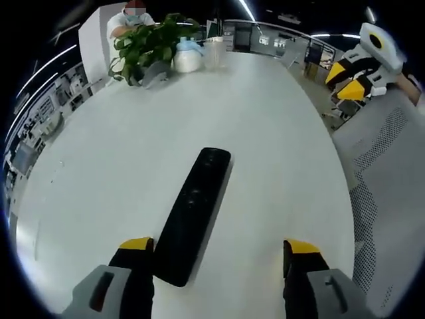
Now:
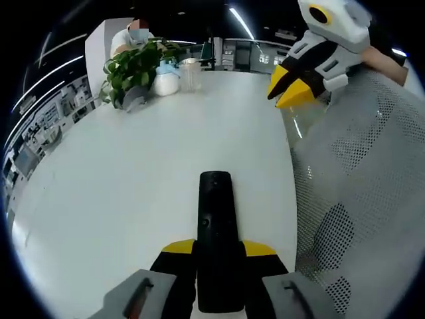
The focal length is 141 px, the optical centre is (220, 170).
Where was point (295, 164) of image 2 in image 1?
[336, 148]
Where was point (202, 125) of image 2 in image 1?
[252, 104]
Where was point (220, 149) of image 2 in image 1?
[282, 130]
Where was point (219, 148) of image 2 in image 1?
[281, 129]
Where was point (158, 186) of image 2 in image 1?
[241, 165]
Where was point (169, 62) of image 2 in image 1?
[191, 38]
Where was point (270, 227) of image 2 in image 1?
[337, 197]
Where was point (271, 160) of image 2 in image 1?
[322, 143]
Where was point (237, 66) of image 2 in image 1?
[236, 46]
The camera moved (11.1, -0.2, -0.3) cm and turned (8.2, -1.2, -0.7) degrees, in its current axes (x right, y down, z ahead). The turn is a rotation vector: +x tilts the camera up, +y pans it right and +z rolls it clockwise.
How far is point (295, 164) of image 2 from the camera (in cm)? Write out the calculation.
In image 1: (336, 148)
Lens distortion: too large to triangulate
Depth ≈ 20.7 cm
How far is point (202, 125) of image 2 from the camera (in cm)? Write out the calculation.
In image 1: (252, 104)
Lens distortion: too large to triangulate
Depth ≈ 28.3 cm
